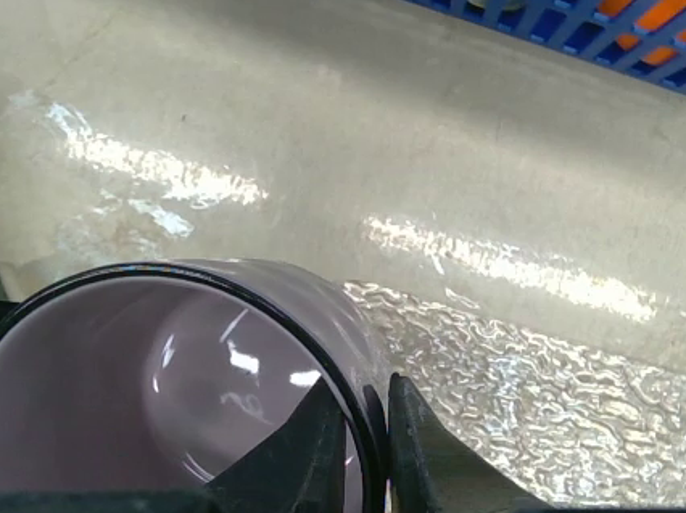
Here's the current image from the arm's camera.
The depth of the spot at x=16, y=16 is 325 mm.
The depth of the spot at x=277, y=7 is 311 mm.
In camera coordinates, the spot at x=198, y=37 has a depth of 314 mm.
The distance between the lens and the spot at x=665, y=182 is 286 mm.
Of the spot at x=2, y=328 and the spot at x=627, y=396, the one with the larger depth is the spot at x=627, y=396.
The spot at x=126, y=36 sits 318 mm from the camera.
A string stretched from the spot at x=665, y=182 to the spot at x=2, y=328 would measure 273 mm.
